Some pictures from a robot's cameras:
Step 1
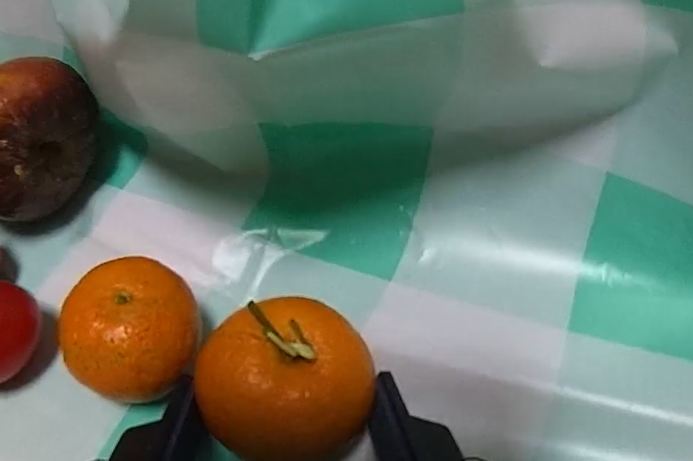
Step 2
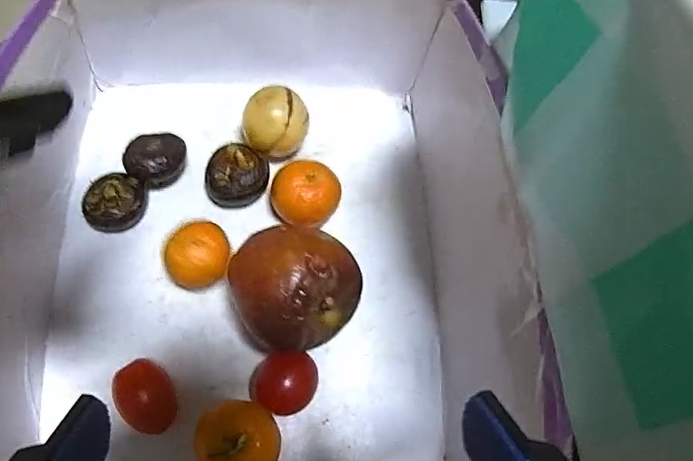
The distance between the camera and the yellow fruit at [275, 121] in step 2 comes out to two hundred fifty-five millimetres.
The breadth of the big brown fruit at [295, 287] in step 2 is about sixty-three millimetres.
